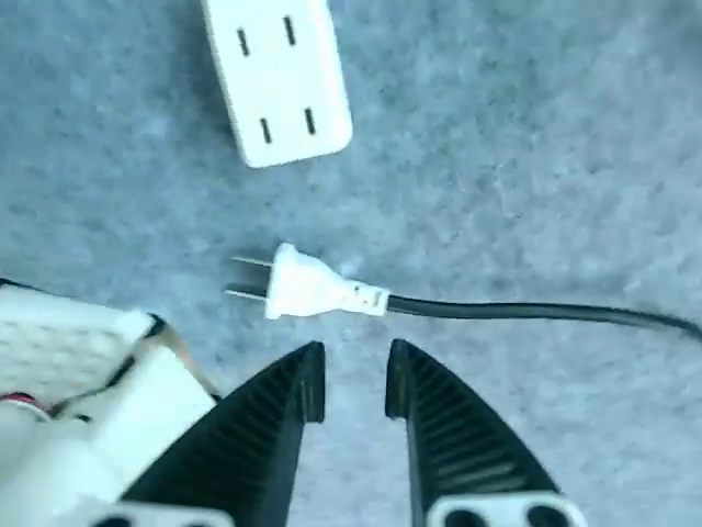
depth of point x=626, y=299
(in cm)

16.9

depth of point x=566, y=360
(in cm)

18.2

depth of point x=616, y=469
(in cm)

20.5

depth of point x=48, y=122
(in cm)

14.6

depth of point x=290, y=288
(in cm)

15.5

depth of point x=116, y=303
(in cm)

17.0

